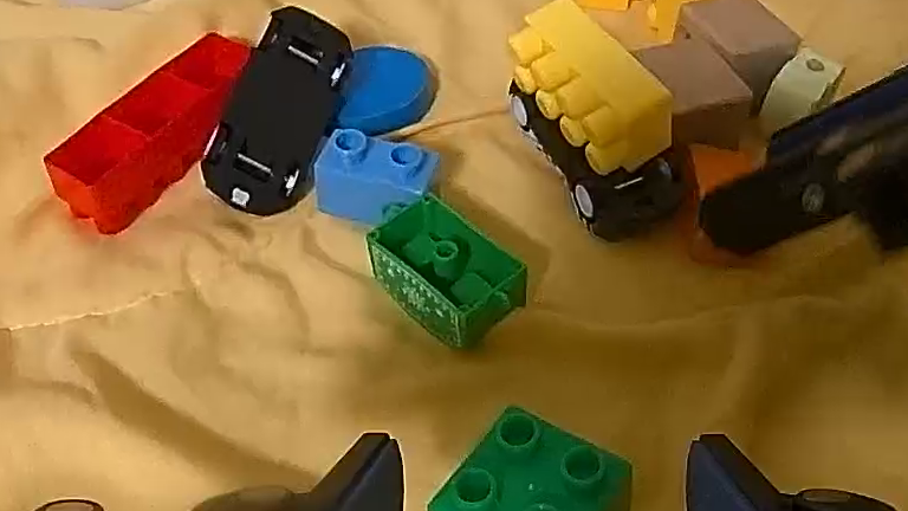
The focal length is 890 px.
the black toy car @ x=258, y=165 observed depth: 9.0 inches
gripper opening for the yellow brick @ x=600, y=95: 1.1 inches
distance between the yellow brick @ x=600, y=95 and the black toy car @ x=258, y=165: 3.7 inches
